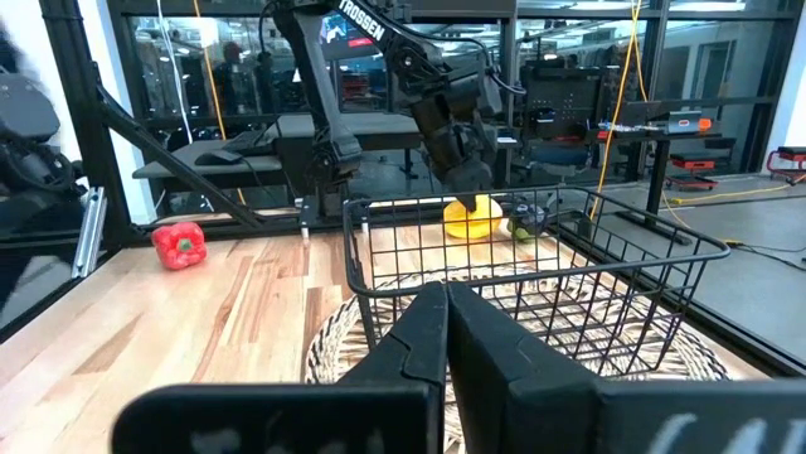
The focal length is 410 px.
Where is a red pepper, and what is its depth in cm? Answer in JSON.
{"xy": [178, 238], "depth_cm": 59.2}
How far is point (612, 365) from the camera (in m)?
0.365
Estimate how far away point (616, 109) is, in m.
2.516
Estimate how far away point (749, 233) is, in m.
2.968
